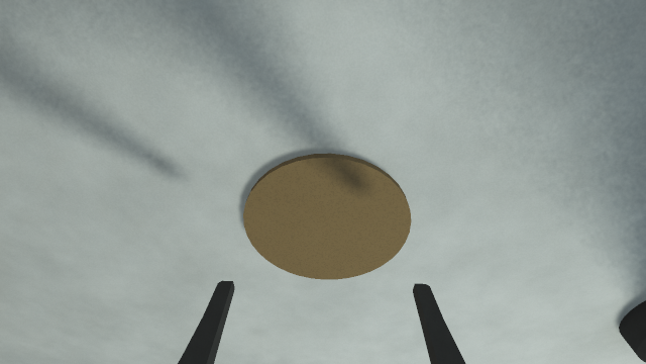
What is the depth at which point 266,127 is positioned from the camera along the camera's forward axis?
13.9 cm

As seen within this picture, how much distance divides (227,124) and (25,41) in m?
0.08

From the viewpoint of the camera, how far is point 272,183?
0.501 feet

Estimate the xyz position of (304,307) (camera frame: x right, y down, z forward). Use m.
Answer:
(-0.014, 0.096, 0.226)

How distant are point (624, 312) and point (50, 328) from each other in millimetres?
458

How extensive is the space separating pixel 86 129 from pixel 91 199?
0.05 m

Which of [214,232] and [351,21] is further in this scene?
[214,232]

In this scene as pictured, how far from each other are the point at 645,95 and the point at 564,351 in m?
0.23

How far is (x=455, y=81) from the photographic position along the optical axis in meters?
0.12

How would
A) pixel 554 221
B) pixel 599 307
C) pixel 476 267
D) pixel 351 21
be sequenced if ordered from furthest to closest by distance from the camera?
pixel 599 307
pixel 476 267
pixel 554 221
pixel 351 21

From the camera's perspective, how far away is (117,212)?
17.4 cm

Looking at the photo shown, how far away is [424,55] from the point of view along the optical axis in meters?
0.12

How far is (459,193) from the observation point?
0.519 feet

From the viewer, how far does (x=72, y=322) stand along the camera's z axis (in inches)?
9.81

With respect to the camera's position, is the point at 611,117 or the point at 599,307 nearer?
the point at 611,117

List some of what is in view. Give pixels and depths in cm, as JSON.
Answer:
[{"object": "coaster", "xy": [327, 216], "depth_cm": 16.5}]

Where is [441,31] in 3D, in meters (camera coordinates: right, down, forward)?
(0.045, -0.057, 0.113)

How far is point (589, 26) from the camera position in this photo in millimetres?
111
